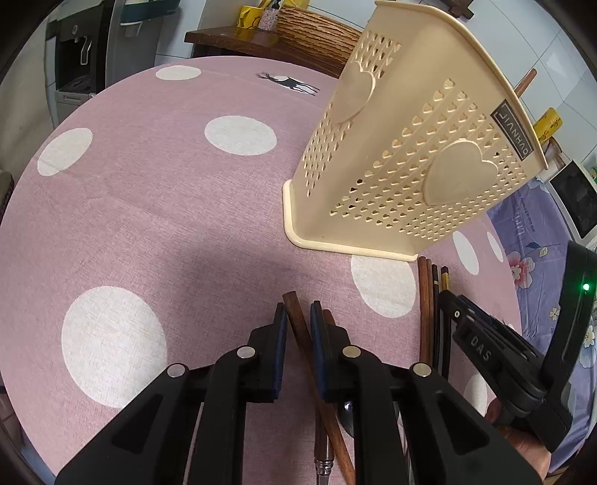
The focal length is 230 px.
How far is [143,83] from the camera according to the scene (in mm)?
186

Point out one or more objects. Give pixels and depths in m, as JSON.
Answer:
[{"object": "brown chopstick", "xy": [294, 309], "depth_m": 0.127}, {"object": "cream holder", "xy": [410, 156], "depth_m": 0.088}, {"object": "table", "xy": [148, 208], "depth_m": 0.126}]

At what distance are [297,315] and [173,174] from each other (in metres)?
0.133

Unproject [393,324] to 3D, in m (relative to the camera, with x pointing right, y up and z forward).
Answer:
(0.072, -0.056, 0.157)

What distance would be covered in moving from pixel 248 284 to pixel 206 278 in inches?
0.97

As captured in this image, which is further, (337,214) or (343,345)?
(337,214)

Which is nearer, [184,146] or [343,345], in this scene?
[343,345]

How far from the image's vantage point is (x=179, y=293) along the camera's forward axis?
0.113m

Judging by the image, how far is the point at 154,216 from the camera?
0.126m

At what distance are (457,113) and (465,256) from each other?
26.1 centimetres

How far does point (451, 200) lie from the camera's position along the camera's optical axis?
117mm

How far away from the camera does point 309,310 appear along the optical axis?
138 mm

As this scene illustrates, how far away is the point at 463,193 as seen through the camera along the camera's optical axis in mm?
110

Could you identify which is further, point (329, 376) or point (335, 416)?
point (335, 416)

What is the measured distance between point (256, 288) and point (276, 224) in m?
0.050

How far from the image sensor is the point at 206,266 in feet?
0.414

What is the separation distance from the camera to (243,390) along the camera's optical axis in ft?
0.197

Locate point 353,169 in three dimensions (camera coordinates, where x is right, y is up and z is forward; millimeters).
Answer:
(25, 37, 99)
